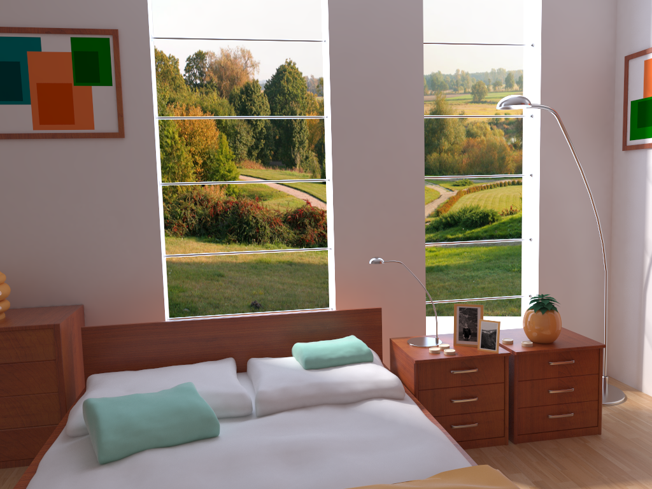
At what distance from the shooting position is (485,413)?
250 centimetres

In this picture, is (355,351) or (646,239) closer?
(355,351)

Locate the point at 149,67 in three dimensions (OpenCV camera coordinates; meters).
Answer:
(-0.87, -0.87, 2.77)

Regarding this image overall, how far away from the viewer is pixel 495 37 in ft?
16.0

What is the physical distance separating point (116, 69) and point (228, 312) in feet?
8.95

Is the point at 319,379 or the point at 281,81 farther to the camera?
the point at 281,81

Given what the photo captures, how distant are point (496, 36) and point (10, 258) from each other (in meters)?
4.14

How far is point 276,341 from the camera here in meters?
2.76

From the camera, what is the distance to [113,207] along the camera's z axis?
2.80 meters

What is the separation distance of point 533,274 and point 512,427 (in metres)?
1.07

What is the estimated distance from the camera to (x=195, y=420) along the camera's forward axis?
1956 millimetres

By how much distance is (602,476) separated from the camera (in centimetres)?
224

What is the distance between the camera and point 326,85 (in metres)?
3.04

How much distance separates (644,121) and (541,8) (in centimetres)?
83

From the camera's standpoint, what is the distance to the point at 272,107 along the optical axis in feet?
16.2

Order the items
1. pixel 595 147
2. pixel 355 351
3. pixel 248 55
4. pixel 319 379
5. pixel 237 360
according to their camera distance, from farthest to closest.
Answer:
pixel 248 55 → pixel 595 147 → pixel 237 360 → pixel 355 351 → pixel 319 379

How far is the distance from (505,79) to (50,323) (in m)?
4.11

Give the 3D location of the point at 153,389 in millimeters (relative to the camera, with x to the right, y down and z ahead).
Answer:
(-687, 581, 2253)

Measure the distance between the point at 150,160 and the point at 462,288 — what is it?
3.25 metres

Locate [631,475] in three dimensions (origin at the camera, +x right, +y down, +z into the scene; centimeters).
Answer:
(121, 92, 224)

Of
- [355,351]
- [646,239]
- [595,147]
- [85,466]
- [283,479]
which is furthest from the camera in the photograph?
[595,147]

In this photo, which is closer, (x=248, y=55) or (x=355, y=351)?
(x=355, y=351)

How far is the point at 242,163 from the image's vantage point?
494 cm
